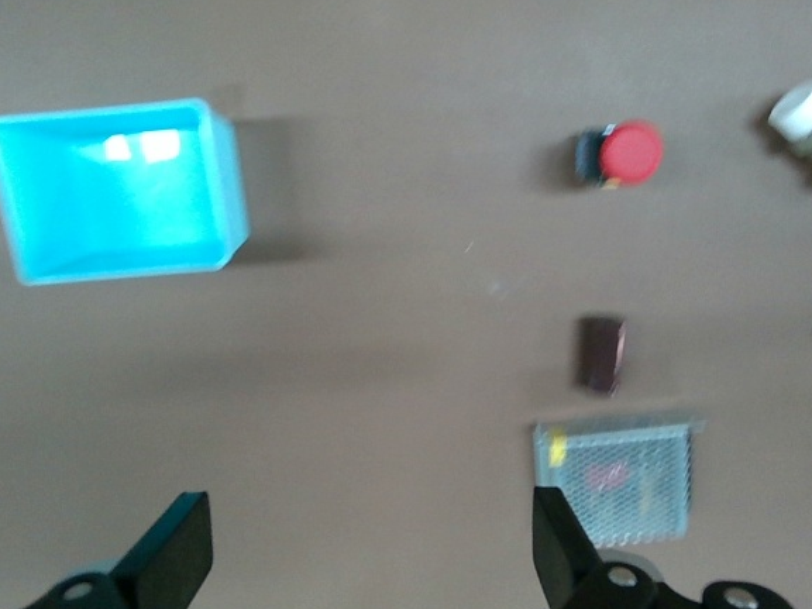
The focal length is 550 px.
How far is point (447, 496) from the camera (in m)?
0.485
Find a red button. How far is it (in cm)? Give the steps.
Location: (632, 151)
Opposite edges: (599, 152), (663, 152)
Span in the image = 663 − 599 = 64 px
Real span ≈ 4.0 cm
Distance from the camera = focal length × real span / span in the image = 550 × 4.0 / 64 = 34.4 cm
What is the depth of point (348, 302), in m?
0.444
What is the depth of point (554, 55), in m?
0.402
